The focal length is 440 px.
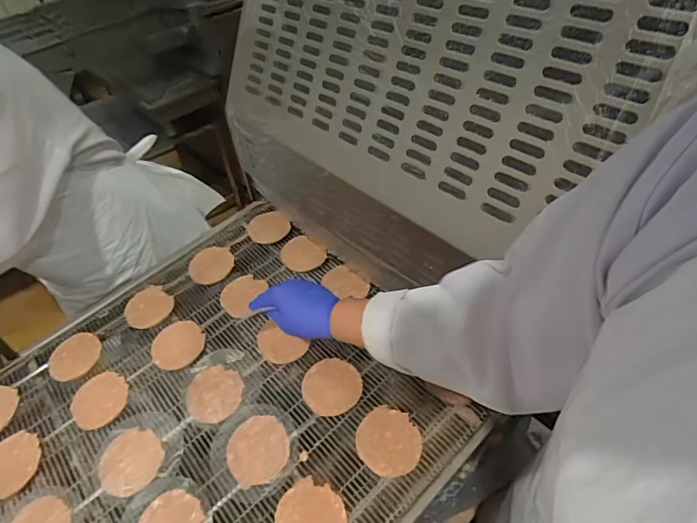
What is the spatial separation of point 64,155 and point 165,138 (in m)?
1.54

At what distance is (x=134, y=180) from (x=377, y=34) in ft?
2.16

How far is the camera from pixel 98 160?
85.6 cm

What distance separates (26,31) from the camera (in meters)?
2.12

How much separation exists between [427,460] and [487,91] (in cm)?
45.1

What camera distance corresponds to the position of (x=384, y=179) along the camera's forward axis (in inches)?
22.37

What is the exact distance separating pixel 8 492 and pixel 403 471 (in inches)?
21.07

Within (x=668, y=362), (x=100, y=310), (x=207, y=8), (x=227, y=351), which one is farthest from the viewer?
(x=207, y=8)

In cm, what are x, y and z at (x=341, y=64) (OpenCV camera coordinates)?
(-0.9, -27.1, 59.9)

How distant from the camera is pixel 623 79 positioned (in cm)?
38.2

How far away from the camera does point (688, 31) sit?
1.142ft

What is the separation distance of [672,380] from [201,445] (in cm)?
58.4

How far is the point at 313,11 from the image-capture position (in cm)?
61.4

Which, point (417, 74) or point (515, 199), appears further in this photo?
point (417, 74)

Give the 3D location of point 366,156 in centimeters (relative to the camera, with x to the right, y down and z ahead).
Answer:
(2.4, -14.2, 58.7)

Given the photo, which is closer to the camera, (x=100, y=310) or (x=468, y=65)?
(x=468, y=65)

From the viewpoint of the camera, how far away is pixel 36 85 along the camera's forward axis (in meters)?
0.74

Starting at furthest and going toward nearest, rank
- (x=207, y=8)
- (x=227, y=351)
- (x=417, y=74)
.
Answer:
(x=207, y=8) → (x=227, y=351) → (x=417, y=74)

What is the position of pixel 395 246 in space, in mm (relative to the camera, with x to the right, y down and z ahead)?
(66, -21, 611)

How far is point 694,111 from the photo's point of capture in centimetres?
20.6

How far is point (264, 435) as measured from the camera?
604 millimetres

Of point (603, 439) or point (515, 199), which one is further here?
point (515, 199)

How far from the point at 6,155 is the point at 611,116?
80.0 centimetres
